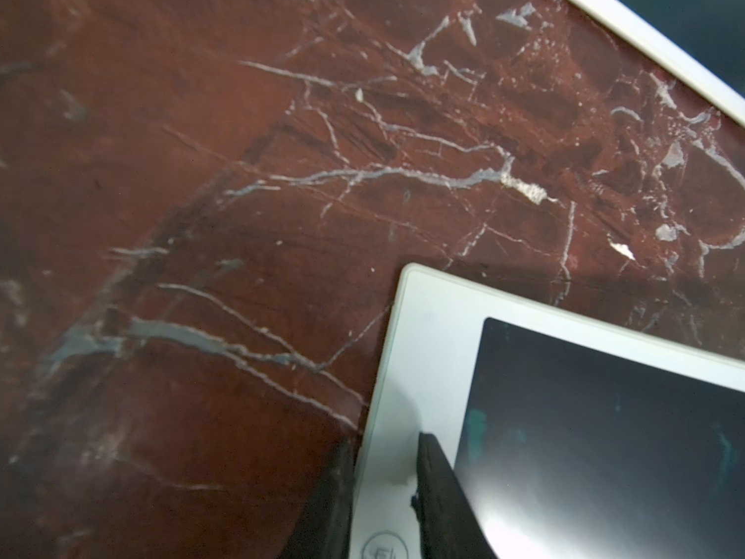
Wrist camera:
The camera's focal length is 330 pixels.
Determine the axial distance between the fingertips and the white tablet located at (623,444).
~1.3 centimeters

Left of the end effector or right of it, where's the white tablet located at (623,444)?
right

